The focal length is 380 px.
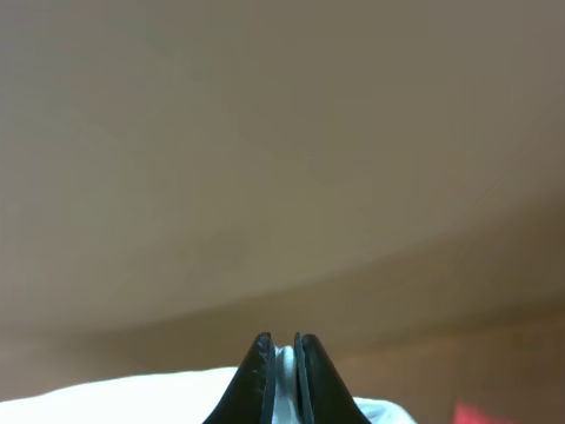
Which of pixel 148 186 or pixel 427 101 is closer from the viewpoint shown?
pixel 427 101

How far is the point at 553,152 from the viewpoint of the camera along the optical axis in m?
0.348

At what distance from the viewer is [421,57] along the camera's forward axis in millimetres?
295

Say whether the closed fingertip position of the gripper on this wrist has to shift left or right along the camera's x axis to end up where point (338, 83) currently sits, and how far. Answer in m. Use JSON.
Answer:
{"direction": "right", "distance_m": 0.043}

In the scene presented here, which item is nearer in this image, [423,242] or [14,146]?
[14,146]

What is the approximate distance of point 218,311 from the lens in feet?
1.654

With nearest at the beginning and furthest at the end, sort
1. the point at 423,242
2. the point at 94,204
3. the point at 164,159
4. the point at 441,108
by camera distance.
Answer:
the point at 441,108
the point at 164,159
the point at 94,204
the point at 423,242

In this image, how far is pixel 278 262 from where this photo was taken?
0.442 meters

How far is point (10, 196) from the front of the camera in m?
0.377

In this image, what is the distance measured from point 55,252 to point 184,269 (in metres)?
0.140

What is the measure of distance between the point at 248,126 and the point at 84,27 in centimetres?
14.1

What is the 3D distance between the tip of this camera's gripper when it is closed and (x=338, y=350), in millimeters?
507

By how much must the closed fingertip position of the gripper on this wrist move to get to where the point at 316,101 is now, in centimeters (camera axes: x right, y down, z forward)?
(2.6, -12.6, 22.3)

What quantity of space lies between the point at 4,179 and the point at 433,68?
0.397 meters

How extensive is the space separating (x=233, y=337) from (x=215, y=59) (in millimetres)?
387

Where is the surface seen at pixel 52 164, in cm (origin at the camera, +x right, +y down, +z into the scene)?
(-21.1, -4.4, 35.4)

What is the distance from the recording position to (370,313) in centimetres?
50.8

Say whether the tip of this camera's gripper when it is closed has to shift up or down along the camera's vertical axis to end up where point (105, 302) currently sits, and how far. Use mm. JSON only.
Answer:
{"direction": "down", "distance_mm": 79}

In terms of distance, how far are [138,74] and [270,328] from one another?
14.33 inches

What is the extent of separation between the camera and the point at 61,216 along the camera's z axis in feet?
1.290

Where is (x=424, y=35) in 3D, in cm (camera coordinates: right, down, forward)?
(10.8, -13.4, 28.5)

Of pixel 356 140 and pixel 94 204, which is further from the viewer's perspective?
pixel 94 204

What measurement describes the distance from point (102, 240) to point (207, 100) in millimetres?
207

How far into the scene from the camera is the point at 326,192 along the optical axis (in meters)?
0.377

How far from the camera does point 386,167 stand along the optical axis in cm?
35.9

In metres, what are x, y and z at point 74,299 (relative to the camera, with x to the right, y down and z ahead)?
(-0.259, 0.109, 0.481)

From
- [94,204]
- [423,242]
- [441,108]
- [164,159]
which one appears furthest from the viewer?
[423,242]
